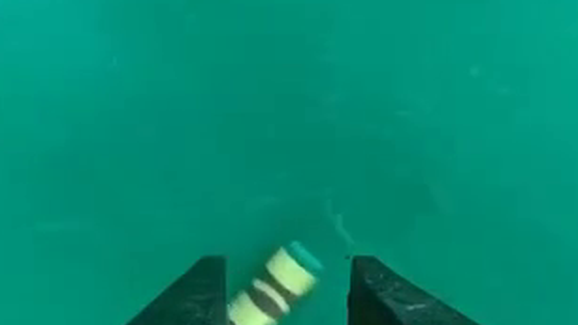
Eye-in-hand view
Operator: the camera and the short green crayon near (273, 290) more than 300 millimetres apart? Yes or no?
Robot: no
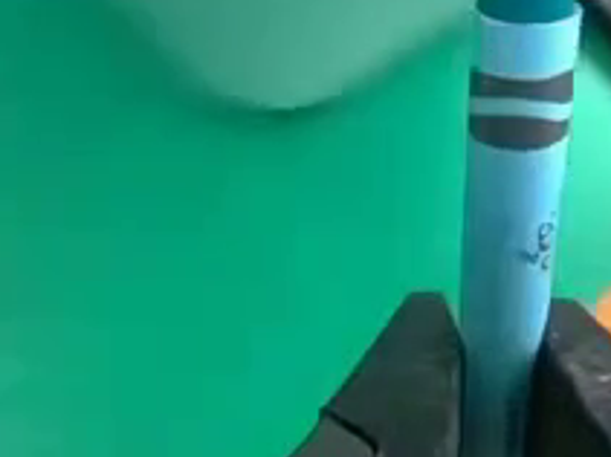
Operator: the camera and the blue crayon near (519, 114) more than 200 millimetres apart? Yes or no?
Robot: no
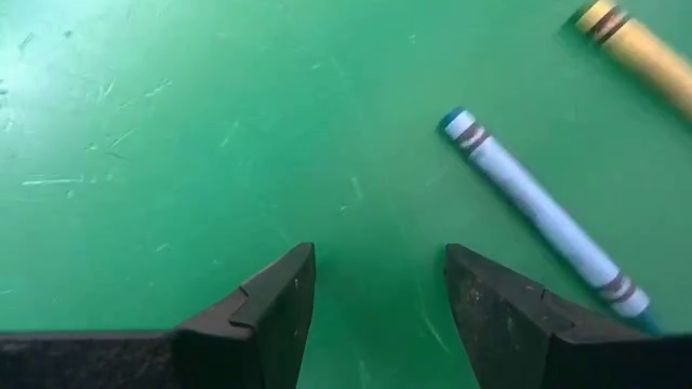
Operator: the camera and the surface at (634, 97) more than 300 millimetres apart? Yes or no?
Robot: no
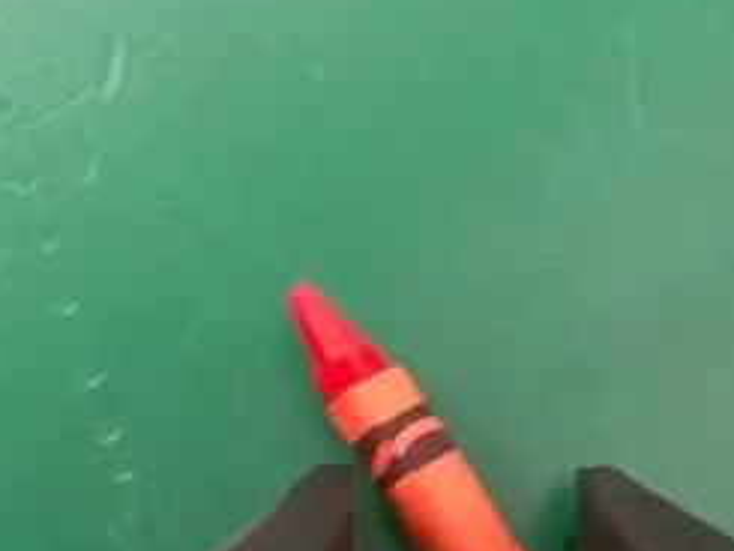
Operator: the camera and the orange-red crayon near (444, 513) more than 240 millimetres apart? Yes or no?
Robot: no
